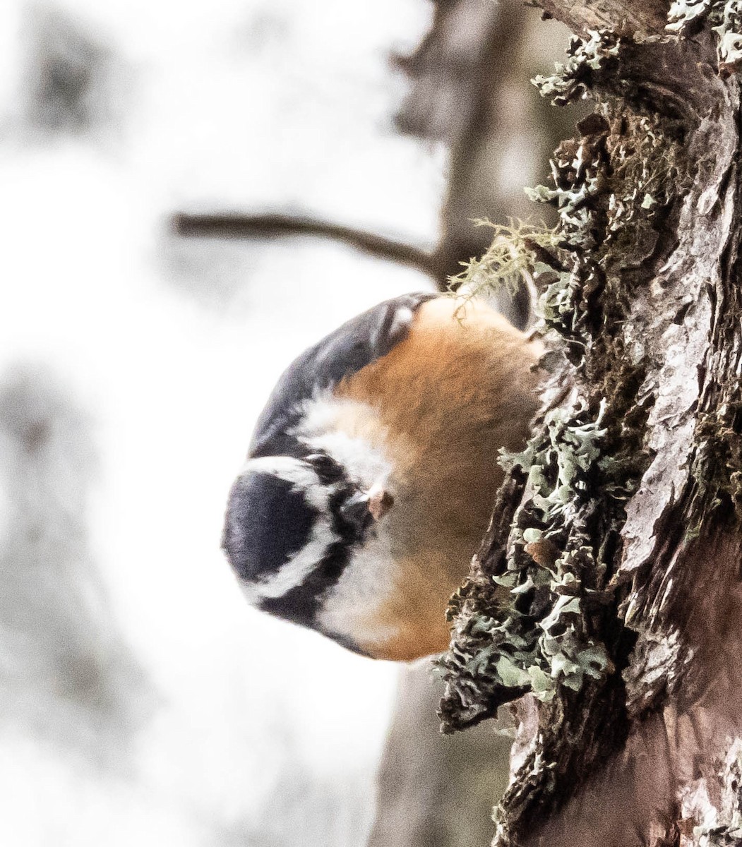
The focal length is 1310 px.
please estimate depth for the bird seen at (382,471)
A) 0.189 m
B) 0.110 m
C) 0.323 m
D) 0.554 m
A

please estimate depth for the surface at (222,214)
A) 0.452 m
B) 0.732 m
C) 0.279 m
C

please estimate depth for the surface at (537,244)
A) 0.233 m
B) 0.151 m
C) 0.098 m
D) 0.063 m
B

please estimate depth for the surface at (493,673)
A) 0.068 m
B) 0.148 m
B

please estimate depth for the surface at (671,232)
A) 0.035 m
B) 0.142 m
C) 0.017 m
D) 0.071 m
B

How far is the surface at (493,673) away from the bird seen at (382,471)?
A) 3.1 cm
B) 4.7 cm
B

